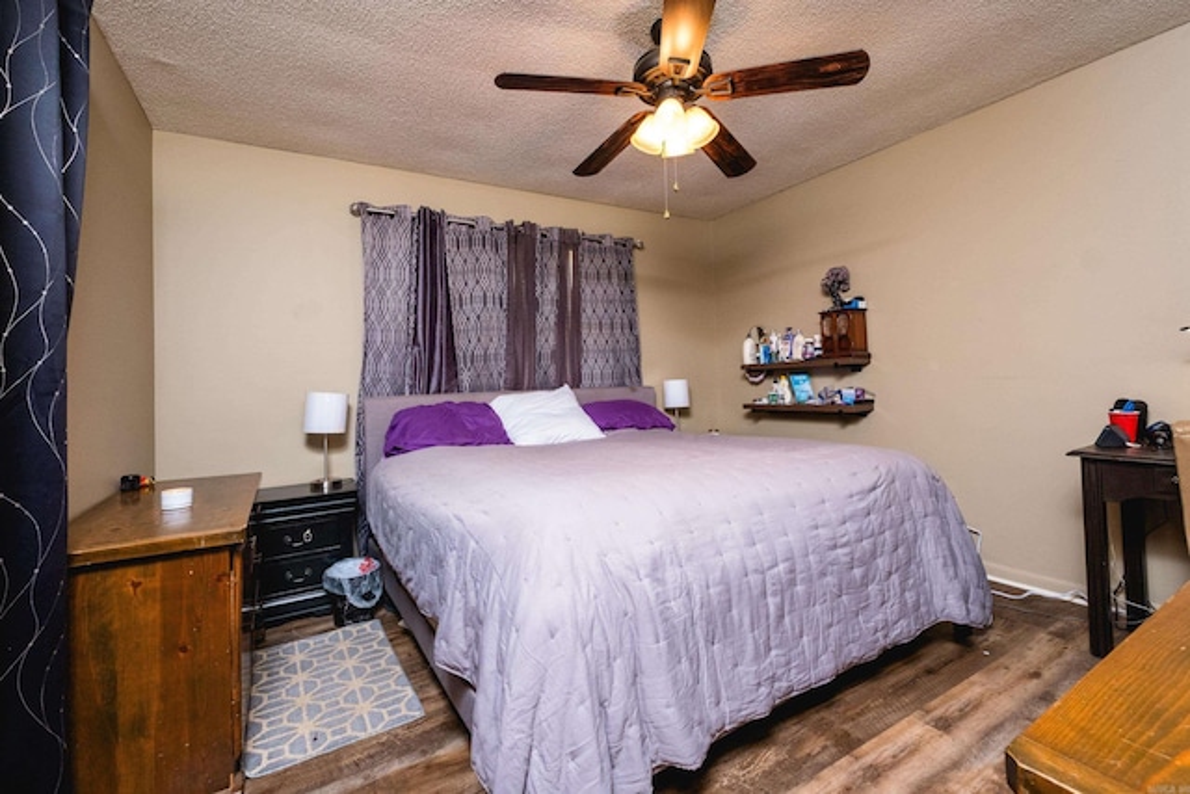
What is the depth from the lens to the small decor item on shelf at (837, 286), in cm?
342.4
